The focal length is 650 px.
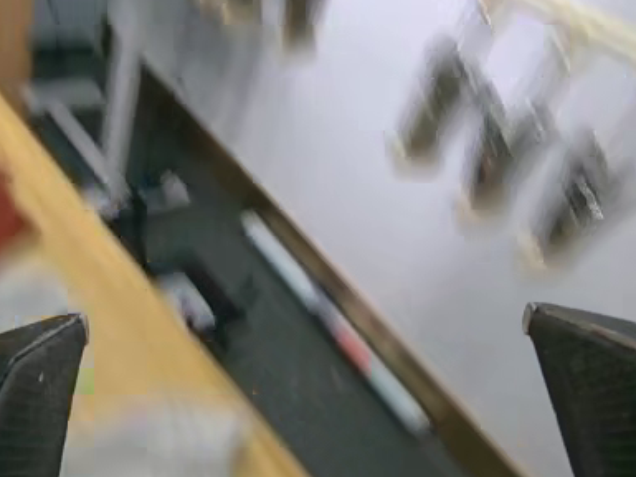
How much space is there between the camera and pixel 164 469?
0.327 meters

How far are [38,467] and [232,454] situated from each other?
11.31 inches

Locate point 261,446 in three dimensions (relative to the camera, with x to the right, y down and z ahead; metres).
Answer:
(-0.032, 0.119, 0.362)

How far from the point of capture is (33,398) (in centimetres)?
7.8

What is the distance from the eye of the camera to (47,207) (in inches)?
18.10

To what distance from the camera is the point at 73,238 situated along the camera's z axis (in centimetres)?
44.8

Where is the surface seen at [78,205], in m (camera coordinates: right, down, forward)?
(-0.180, -0.025, 0.474)

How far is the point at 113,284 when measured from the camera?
1.396 ft

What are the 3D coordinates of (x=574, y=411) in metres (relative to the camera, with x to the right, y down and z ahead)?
(0.037, 0.025, 0.096)

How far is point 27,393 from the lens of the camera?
76mm

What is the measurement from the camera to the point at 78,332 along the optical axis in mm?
100

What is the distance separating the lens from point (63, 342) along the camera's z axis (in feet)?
0.305

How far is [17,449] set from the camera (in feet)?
0.234
